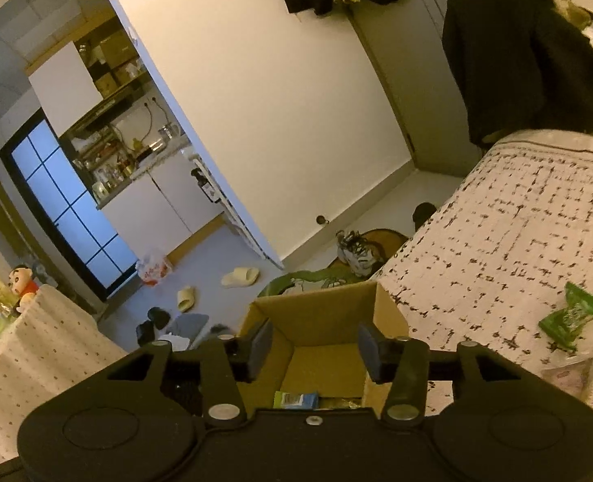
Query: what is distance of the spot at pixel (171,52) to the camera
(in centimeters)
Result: 95
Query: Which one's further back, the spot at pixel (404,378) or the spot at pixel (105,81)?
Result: spot at pixel (105,81)
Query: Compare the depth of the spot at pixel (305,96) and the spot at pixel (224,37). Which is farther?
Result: spot at pixel (305,96)
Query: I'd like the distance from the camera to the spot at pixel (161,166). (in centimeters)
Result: 212
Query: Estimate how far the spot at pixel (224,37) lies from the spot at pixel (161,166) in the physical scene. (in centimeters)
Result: 135
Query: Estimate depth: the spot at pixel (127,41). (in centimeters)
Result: 184
